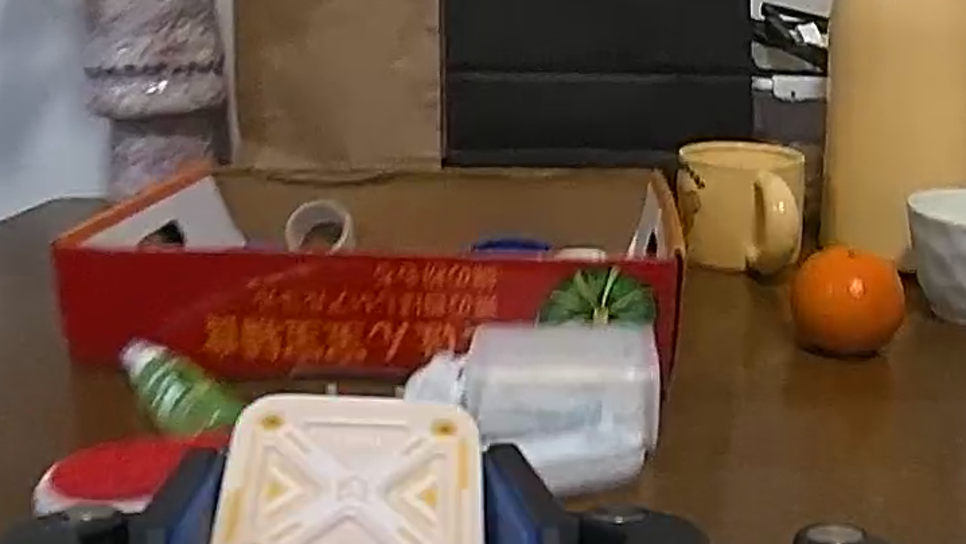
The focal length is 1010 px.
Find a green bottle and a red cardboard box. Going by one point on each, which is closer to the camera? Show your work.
Green bottle: pixel (182, 393), depth: about 43.2 cm
Red cardboard box: pixel (189, 267), depth: about 51.2 cm
Compare the depths: 43.2 < 51.2
Closer: green bottle
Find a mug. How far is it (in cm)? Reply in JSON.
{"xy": [741, 193], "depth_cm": 65.8}
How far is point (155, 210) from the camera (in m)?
0.647
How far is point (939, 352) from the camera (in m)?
0.495
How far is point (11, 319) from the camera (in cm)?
63.8
